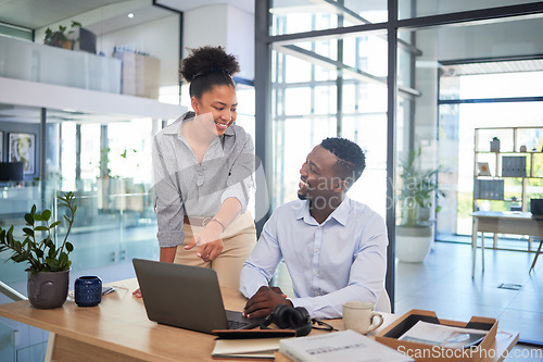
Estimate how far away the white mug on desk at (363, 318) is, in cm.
156.6
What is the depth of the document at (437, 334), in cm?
147.2
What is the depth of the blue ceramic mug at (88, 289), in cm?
191.7
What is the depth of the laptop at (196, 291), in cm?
160.6
